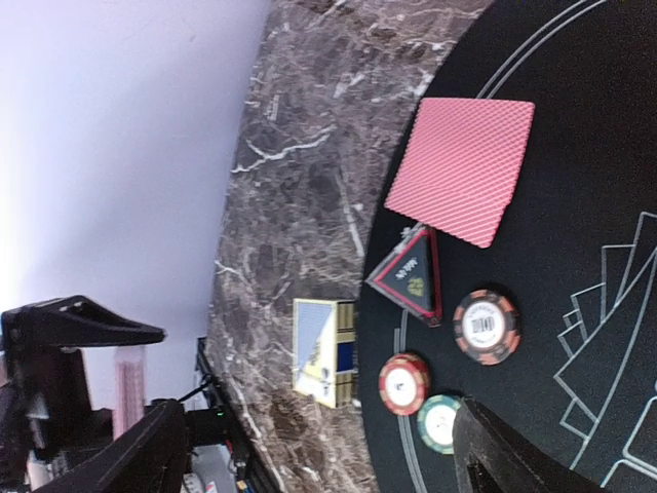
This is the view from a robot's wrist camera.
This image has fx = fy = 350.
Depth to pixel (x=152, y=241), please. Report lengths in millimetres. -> 581
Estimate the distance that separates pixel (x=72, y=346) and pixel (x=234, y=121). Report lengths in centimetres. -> 52.0
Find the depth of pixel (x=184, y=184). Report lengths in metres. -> 0.584
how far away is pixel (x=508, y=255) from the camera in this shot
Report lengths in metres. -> 0.175
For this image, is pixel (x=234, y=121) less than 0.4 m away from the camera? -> no
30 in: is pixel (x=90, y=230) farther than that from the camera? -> no
